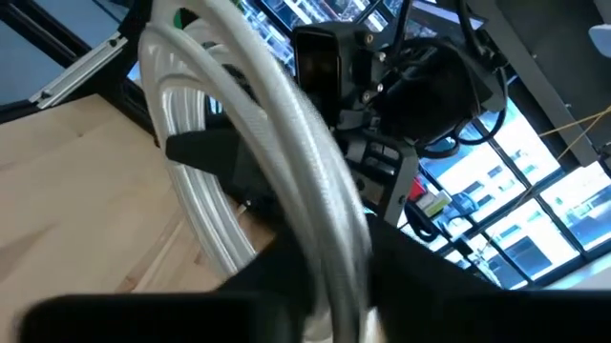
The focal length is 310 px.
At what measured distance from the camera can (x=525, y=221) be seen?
4223 millimetres

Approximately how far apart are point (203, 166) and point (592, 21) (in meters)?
4.106

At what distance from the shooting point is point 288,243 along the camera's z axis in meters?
0.080

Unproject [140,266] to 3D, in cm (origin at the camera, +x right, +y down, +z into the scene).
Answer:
(-19.9, 11.0, 35.7)

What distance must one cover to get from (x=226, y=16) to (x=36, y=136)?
1.406 feet

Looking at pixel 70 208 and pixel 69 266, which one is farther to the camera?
pixel 70 208

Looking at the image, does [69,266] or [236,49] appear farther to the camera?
[69,266]

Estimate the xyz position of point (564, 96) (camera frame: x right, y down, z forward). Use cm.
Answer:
(264.7, -79.3, 319.3)

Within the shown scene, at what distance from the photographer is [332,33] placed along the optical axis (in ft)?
0.616

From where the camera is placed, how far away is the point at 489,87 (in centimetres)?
20.6

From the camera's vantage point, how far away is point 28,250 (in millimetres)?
286

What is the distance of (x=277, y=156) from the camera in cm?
7.8

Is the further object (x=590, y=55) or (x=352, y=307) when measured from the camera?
(x=590, y=55)

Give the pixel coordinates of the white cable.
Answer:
(285, 143)

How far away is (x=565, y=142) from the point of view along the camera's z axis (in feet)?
11.714

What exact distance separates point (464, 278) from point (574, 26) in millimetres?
4056

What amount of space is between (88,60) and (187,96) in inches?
15.87

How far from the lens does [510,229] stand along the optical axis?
4303mm
